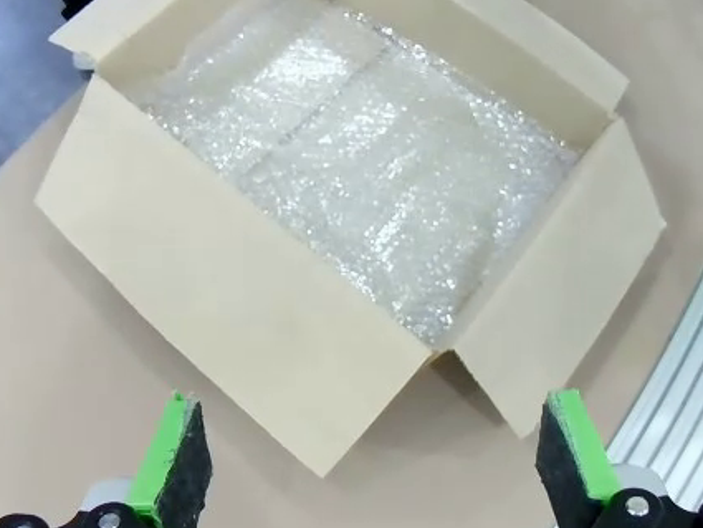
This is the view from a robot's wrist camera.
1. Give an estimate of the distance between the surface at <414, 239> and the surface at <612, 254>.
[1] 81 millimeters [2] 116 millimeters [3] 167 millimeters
3
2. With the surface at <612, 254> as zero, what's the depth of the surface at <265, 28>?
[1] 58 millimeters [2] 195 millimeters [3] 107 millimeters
3
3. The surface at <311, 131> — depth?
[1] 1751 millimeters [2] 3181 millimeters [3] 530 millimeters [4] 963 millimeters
3
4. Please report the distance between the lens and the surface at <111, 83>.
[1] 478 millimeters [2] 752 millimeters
1
